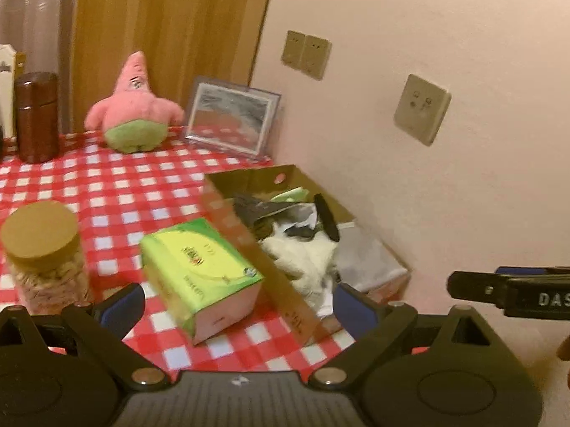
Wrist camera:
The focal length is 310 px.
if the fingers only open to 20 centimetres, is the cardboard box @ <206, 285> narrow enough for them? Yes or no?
Yes.
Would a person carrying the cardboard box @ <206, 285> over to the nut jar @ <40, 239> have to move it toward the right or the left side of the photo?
left
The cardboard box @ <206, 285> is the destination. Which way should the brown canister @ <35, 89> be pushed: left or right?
right
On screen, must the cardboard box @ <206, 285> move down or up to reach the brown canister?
up
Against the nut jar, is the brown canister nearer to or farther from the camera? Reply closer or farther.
farther
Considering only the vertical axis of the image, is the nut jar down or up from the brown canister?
down
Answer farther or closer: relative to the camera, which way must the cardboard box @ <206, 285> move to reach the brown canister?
farther
